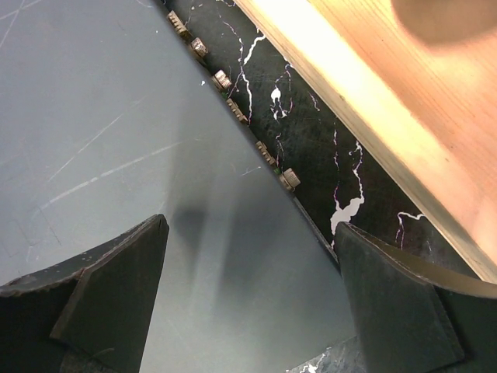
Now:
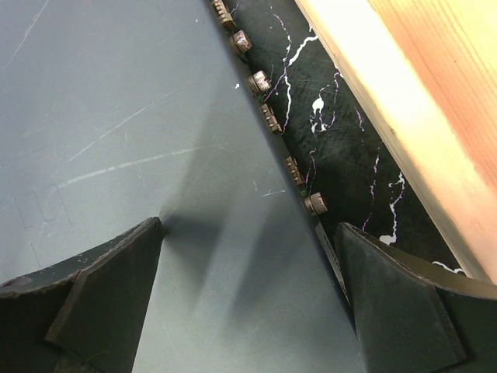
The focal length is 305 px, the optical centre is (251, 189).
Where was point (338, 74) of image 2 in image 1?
[288, 65]
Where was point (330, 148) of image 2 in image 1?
[293, 131]
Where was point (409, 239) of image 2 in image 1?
[375, 198]
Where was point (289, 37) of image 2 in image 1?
[240, 40]
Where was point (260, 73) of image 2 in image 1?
[220, 72]
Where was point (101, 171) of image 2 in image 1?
[84, 183]
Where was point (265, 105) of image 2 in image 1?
[229, 99]
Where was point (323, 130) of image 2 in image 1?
[284, 115]
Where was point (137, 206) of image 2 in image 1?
[125, 209]
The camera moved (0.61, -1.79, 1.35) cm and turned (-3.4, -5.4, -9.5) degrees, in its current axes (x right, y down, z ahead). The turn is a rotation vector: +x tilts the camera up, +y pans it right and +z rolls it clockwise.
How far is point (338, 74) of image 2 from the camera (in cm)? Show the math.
In image 1: (288, 65)
Lens distortion: small
Without the rotation = (288, 65) rotated by (3.4, 5.4, 9.5) degrees = (341, 51)
Shift in y = 51 - 74 = -23 px
Pixels from centre = 51 - 189 = -138 px
Depth = (focal length * move down - pixels from centre * move ahead) / shift = (305 * (-1.79) - (-138) * 1.35) / (-23) = (-545.95 - (-186.3)) / (-23) = -359.65 / (-23) = 15.6 cm
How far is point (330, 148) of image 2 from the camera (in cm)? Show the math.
In image 1: (293, 131)
Lens distortion: small
Without the rotation = (293, 131) rotated by (3.4, 5.4, 9.5) degrees = (334, 121)
Shift in y = 121 - 148 = -27 px
Pixels from centre = 121 - 189 = -68 px
Depth = (focal length * move down - pixels from centre * move ahead) / shift = (305 * (-1.79) - (-68) * 1.35) / (-27) = (-545.95 - (-91.8)) / (-27) = -454.15 / (-27) = 16.8 cm
